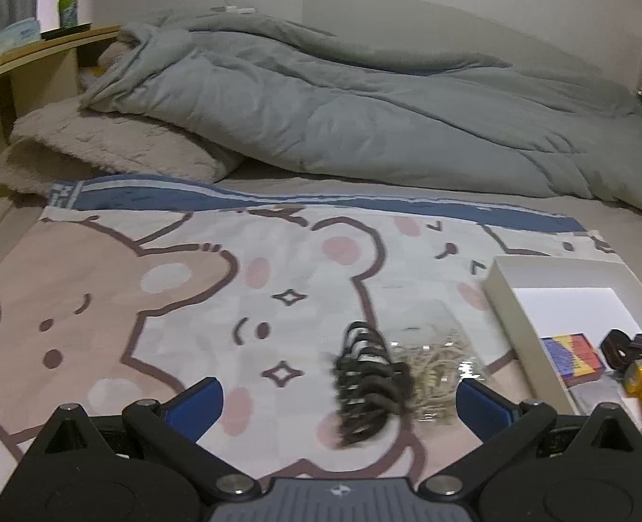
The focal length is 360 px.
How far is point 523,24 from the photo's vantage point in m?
0.88

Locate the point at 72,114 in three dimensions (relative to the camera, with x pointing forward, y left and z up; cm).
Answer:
(45.8, 42.3, 26.1)

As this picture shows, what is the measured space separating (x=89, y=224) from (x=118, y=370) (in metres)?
0.26

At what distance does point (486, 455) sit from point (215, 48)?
0.79 m

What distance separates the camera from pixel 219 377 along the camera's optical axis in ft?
0.98

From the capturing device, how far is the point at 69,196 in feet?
1.54

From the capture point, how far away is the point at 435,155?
0.62 meters

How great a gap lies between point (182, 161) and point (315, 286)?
0.32 meters

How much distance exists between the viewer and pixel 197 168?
0.55 metres

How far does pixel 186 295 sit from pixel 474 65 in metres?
0.99

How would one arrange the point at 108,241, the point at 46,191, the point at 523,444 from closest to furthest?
the point at 523,444 < the point at 108,241 < the point at 46,191

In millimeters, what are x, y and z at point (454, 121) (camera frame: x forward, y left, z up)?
(640, -262, 285)

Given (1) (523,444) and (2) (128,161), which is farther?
(2) (128,161)

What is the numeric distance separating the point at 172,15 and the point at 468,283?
877mm

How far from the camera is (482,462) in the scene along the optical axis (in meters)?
0.06

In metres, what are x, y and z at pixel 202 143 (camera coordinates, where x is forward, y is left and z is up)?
(0.580, 0.209, 0.209)

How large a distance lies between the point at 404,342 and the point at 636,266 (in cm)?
57.9

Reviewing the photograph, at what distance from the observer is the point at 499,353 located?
1.096 feet

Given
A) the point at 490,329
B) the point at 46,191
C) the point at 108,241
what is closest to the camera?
the point at 490,329

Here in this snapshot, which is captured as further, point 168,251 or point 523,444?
point 168,251

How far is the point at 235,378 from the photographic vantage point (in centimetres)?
30.0

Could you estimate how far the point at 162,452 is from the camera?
0.07 m

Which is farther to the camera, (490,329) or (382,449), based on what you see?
(490,329)
